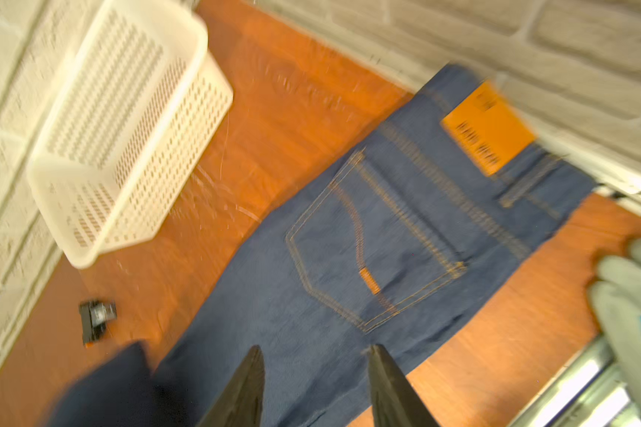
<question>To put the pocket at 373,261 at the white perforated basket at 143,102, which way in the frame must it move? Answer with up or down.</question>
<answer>up</answer>
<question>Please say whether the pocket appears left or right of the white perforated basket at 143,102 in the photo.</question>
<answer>right</answer>
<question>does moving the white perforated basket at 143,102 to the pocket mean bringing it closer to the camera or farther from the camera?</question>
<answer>closer</answer>
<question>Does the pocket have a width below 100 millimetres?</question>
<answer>nope</answer>
